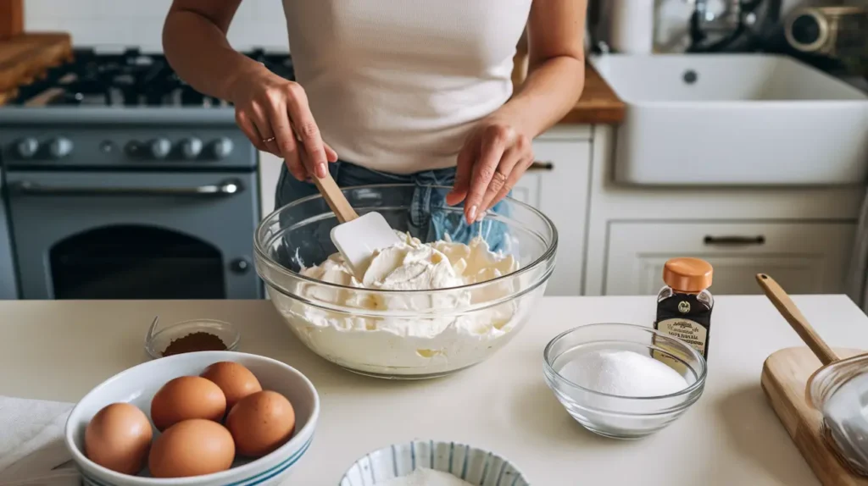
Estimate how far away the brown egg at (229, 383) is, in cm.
68.9
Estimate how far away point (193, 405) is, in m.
0.66
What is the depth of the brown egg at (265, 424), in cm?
63.7
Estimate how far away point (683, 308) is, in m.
0.84
